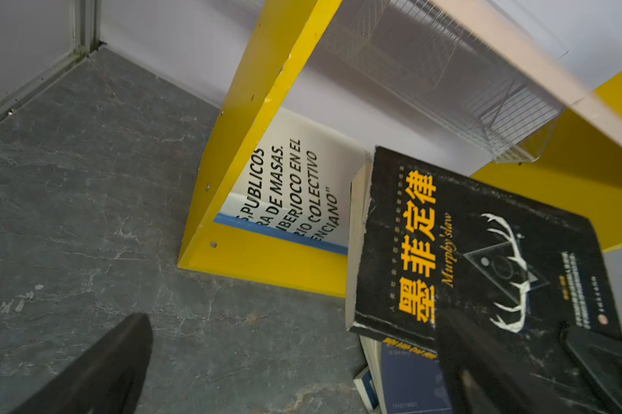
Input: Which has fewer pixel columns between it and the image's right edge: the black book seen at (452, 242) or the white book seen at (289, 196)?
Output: the black book
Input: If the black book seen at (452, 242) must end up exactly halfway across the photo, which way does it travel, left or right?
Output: left
